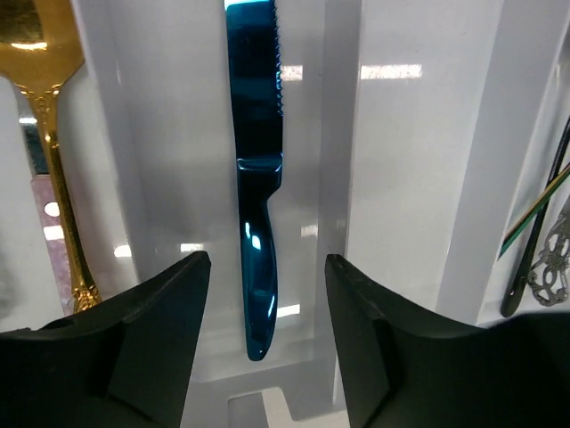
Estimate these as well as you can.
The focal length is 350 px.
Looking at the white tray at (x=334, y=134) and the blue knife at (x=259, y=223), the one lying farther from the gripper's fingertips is the white tray.
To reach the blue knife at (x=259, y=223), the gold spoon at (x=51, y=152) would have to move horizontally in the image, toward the right.
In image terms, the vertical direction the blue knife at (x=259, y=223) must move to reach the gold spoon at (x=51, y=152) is up.
